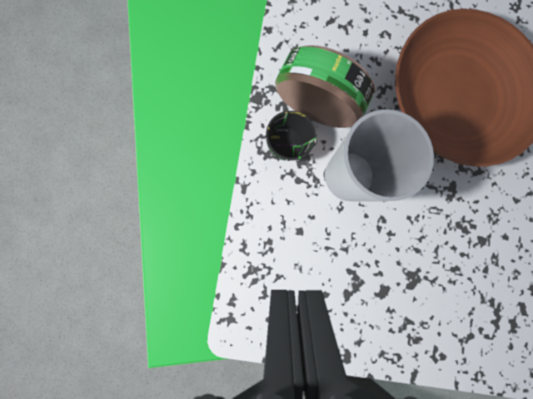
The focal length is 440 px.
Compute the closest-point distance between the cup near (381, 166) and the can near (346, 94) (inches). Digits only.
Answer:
0.4
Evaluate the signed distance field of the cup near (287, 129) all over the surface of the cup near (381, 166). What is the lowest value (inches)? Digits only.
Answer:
0.8
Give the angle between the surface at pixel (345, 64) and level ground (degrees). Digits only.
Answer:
6
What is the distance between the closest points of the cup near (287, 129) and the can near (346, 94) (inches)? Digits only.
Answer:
0.3
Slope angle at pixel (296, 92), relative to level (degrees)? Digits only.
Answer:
90
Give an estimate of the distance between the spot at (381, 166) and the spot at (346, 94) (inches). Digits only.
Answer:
3.5
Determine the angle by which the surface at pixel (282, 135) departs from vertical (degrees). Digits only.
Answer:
90
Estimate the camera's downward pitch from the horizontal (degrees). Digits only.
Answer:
81
